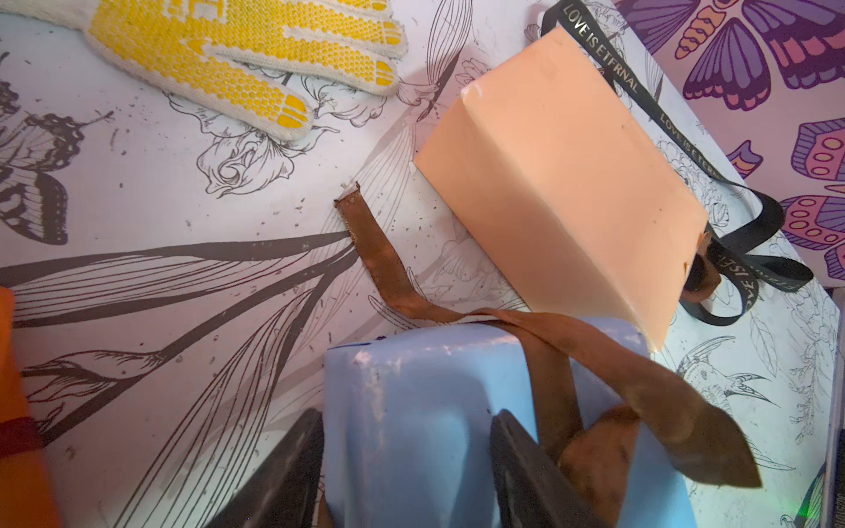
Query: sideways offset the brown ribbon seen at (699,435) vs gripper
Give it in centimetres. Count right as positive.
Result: 9.6
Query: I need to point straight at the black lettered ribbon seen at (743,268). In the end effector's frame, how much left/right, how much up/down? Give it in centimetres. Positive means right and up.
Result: (31.3, -4.3)
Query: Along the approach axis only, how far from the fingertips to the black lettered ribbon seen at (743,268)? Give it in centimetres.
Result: 17.9
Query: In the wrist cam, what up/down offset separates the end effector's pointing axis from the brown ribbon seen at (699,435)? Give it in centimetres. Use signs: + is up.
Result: -0.4
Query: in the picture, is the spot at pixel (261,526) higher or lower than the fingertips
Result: lower
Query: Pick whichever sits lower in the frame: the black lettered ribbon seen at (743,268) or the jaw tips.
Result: the jaw tips
